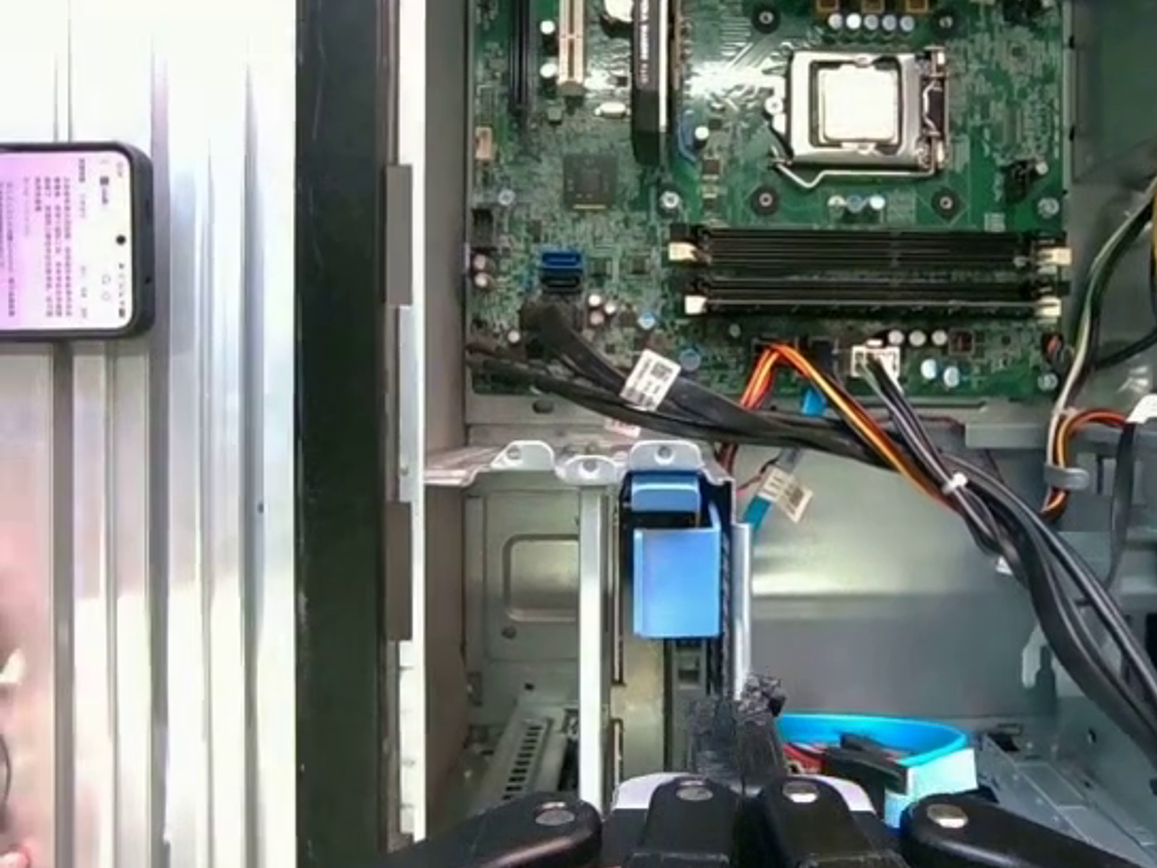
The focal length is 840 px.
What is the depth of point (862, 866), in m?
0.090
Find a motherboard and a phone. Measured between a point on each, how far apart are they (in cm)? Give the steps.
Motherboard: pixel (768, 105), depth ≈ 34.4 cm
Phone: pixel (77, 254), depth ≈ 34.0 cm
Offset across the image ≈ 28.9 cm
Depth offset = 34.4 − 34.0 = 0.4 cm
Total distance = √(offset across the image² + depth offset²) = √(28.9² + 0.4²) = 28.9 cm
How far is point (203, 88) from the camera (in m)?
0.352
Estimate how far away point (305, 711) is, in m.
0.185
